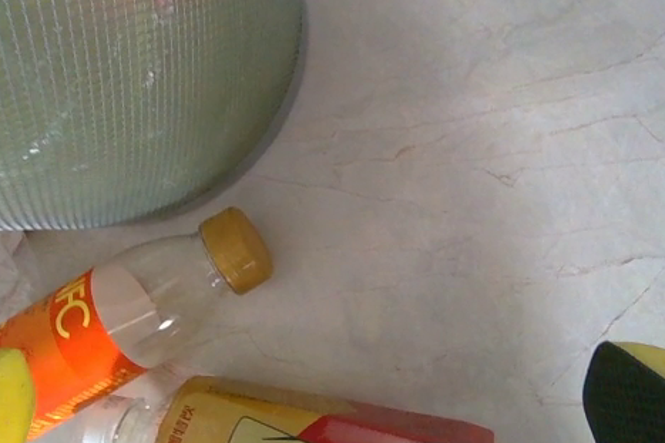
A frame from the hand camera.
As seen in the photo, from the gripper the orange label @ (76,365) is off to the left.
The sideways direction that takes the gripper toward the orange-capped bottle @ (124,318) is left.
